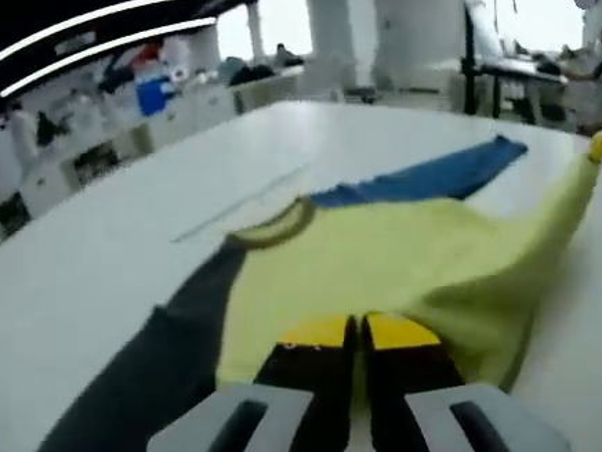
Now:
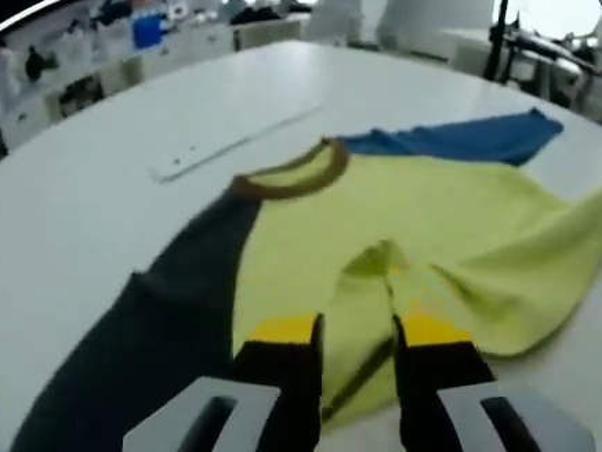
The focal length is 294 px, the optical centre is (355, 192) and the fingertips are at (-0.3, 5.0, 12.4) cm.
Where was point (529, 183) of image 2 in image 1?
[470, 213]
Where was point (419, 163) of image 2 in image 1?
[369, 210]
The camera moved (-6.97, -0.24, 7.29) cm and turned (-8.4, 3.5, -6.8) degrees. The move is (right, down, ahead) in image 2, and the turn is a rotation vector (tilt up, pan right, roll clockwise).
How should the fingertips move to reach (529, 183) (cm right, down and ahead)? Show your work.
Same point in image 1: (470, 213)
Lens distortion: too large to triangulate
Depth by eye ≈ 28.7 cm
Right of the camera ≈ 19.6 cm
Down from the camera ≈ -1.1 cm
From the fingertips = (right, down, depth) − fingertips = (19.6, -1.1, 28.7) − (-0.3, 5.0, 12.4) = (19.9, -6.1, 16.3) cm
Is that point where the fingertips would close? no
